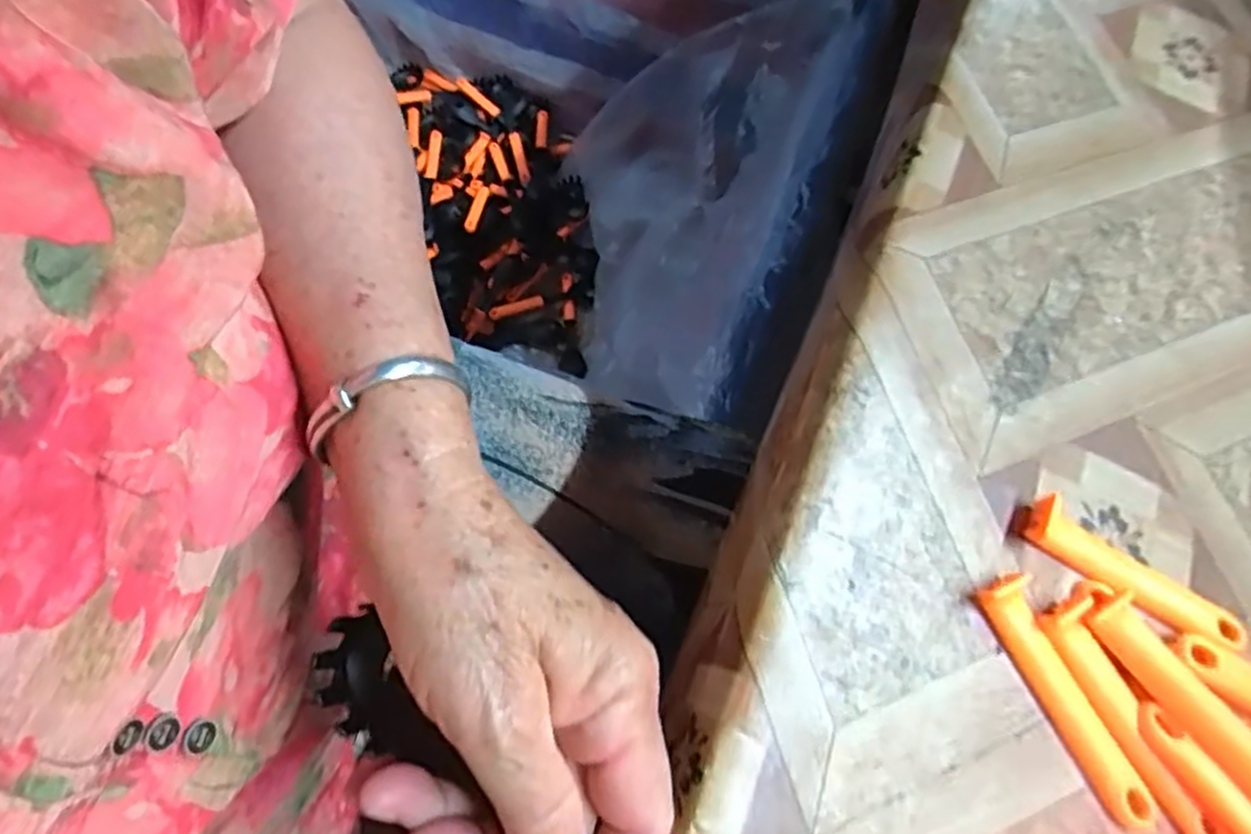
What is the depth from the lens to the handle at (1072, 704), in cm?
23.5
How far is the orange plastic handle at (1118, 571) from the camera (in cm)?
25.3
